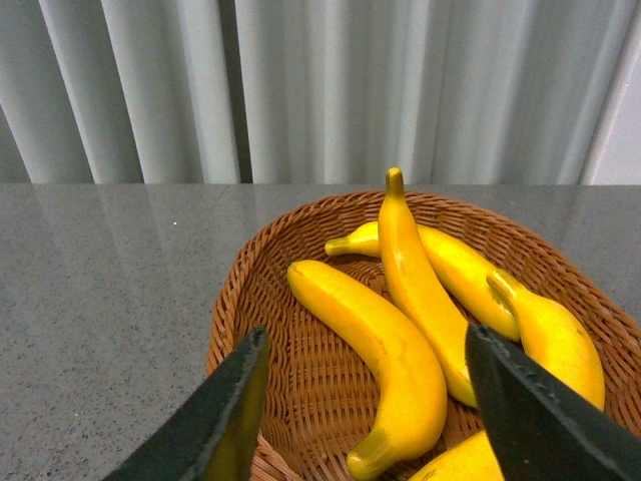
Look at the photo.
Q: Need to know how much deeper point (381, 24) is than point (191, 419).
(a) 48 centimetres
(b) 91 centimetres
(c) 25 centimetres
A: (a)
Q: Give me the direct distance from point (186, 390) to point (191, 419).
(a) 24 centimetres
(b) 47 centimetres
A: (a)
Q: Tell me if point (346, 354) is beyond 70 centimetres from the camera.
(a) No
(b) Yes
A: (a)
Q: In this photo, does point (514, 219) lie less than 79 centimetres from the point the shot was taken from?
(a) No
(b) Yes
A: (b)
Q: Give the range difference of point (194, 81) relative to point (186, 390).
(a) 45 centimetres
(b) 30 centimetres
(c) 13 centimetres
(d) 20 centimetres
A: (b)
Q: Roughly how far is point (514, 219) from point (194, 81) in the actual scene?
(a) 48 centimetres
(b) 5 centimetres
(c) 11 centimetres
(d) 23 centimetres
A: (a)
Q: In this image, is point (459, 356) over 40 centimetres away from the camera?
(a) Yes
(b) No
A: (b)
